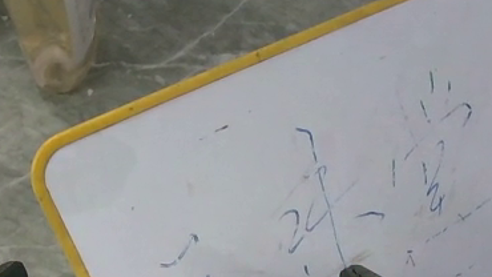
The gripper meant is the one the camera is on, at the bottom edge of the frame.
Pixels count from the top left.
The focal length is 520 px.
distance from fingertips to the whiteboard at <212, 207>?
12.3 centimeters in a straight line.
